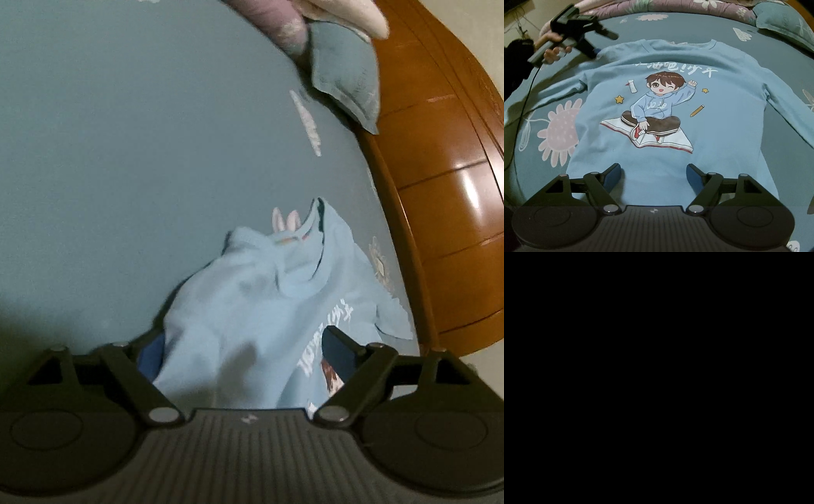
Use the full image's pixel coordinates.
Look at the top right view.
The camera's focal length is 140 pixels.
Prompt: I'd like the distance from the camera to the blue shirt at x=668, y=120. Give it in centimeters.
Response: 19.0 cm

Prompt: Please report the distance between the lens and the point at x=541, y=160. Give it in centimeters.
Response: 18.4 cm

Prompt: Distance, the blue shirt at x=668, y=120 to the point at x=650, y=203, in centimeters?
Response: 10.6 cm

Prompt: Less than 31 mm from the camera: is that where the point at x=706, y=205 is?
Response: no

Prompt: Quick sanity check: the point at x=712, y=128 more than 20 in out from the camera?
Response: no

